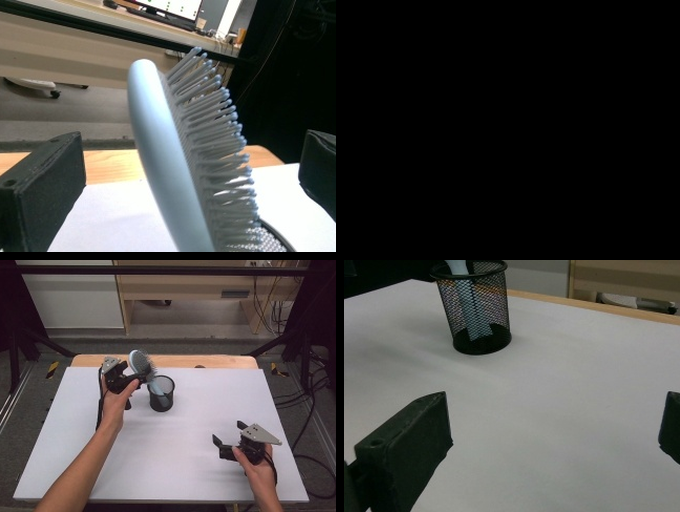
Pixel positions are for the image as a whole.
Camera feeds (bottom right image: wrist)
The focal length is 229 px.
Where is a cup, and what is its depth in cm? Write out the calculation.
Location: (474, 307)
Opposite edges: (443, 309), (507, 306)
Apparent span = sqrt((507 - 443)**2 + (309 - 306)**2) = 64 px
Actual span ~ 7.7 cm
Distance from the camera = focal length * actual span / apparent span = 229 * 7.7 / 64 = 27.6 cm
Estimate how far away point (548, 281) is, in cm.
147.2
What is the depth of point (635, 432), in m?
0.193
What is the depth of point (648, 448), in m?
0.180
